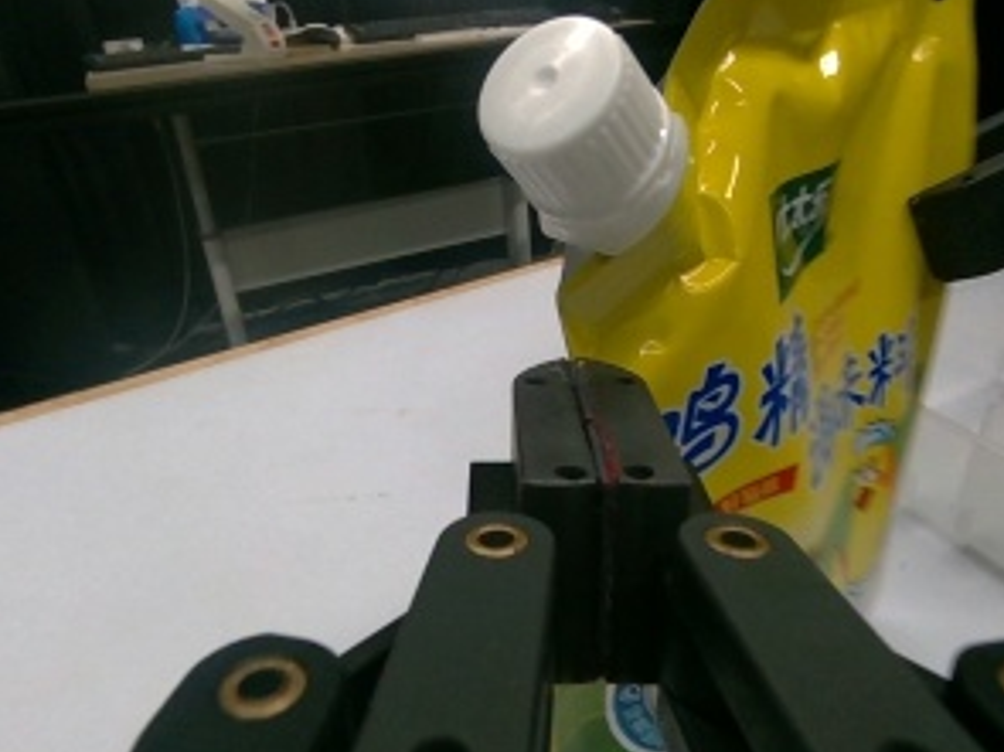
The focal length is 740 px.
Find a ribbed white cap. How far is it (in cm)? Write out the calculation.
Pixel: (587, 134)
Edges: (517, 183), (652, 85)
Apparent size = √((652 - 517)² + (183 - 85)²) = 167 px
Physical size ≈ 2.4 cm
Distance from the camera = focal length · physical size / apparent size = 740 · 2.4 / 167 = 10.6 cm
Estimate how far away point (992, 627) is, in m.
0.251
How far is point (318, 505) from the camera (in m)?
0.334
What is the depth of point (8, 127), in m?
0.889
